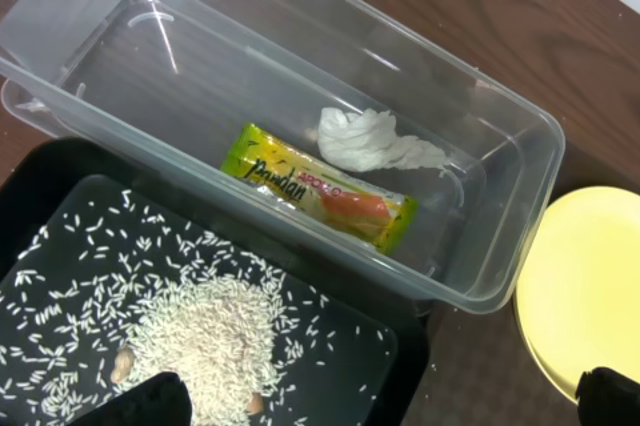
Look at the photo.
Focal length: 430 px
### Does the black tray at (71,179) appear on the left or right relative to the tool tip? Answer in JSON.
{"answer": "left"}

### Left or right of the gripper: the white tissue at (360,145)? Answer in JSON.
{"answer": "left"}

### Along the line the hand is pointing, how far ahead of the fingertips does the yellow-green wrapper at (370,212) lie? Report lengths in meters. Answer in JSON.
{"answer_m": 0.216}

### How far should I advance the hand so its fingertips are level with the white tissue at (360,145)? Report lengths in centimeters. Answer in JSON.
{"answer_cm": 23.1}

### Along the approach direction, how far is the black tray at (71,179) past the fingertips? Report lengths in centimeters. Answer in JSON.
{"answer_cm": 19.9}

